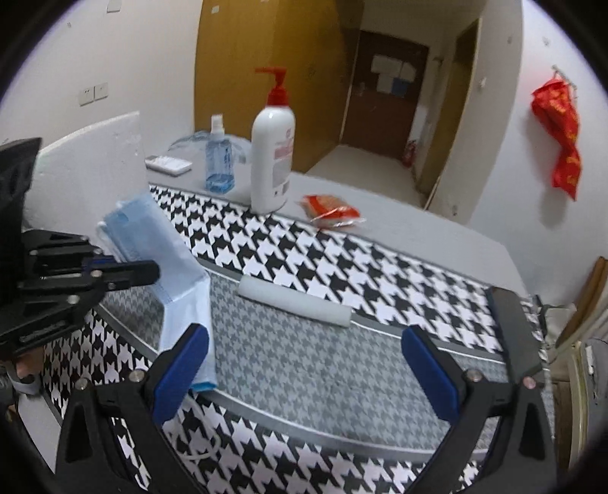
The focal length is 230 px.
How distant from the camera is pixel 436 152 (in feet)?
6.788

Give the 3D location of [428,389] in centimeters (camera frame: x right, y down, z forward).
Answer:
(5.1, 5.4, 7.5)

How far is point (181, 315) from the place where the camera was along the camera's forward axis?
0.149 meters

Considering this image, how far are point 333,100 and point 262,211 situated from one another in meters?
2.734

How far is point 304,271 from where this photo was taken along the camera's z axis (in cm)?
24.7

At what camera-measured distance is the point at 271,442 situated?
122 mm

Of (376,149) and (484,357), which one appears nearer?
(484,357)

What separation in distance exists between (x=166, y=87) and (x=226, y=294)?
1487mm

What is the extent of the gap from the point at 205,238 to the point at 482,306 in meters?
0.366

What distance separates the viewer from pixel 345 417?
0.462 ft

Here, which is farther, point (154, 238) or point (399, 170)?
point (399, 170)

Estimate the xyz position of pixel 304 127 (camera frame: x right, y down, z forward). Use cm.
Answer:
(0.5, -114.9, 182.1)

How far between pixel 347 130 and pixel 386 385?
12.491 feet

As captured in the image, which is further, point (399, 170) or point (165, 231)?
point (399, 170)

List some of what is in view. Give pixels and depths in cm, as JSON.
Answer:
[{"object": "white foam roll", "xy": [294, 301], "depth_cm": 20.6}, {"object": "white pump bottle", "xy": [272, 155], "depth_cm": 26.1}, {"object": "mask", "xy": [171, 266], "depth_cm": 14.8}, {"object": "blue spray bottle", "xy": [219, 160], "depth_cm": 32.2}, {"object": "red snack packet", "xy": [330, 212], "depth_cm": 29.7}]

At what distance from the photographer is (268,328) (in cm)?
19.2

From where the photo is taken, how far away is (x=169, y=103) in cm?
102.4

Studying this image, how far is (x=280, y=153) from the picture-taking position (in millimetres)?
268
